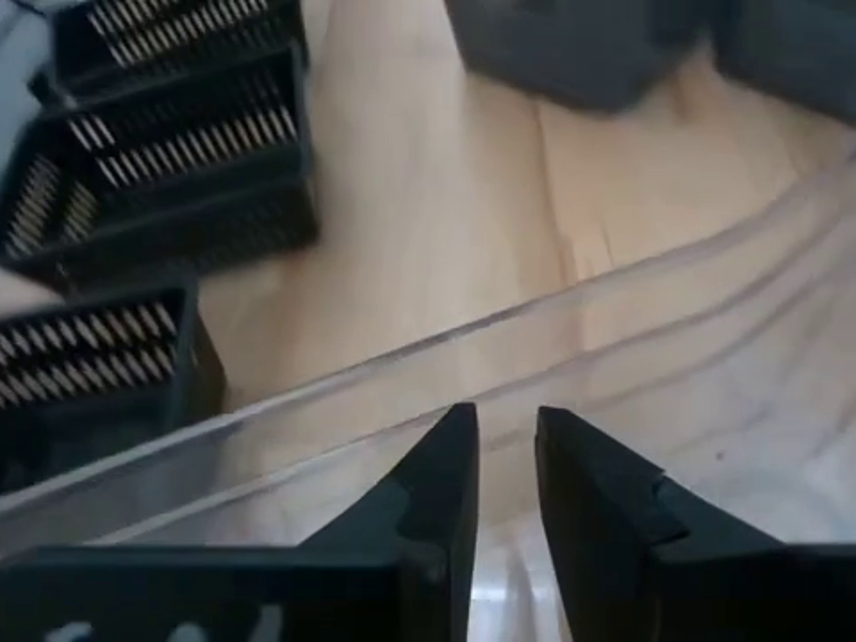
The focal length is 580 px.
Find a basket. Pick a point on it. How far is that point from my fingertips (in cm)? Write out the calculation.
Where the fingertips would meet: pixel (516, 422), depth: about 10.9 cm
Basket: pixel (40, 391), depth: about 26.4 cm
Forward = object depth - fingertip depth = 26.4 - 10.9 = 15.5 cm
Right of the fingertips: about -20.4 cm
Down from the fingertips: about 1.3 cm
Distance = sqrt(forward^2 + right^2 + down^2) = sqrt(15.5^2 + (-20.4)^2 + 1.3^2) = 25.7 cm
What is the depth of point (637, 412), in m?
0.218
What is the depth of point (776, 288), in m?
0.240
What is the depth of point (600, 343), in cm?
23.7
